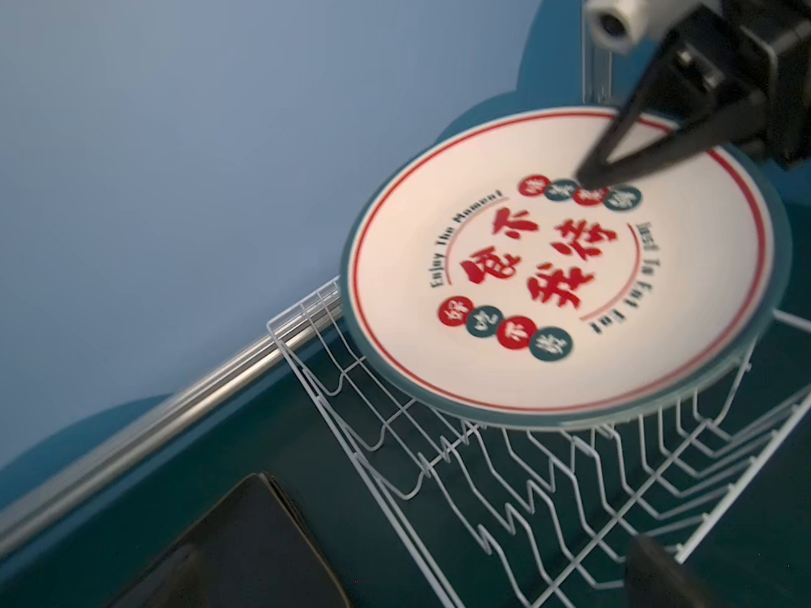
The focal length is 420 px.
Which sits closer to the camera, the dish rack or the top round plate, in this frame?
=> top round plate
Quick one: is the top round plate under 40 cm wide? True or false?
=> true
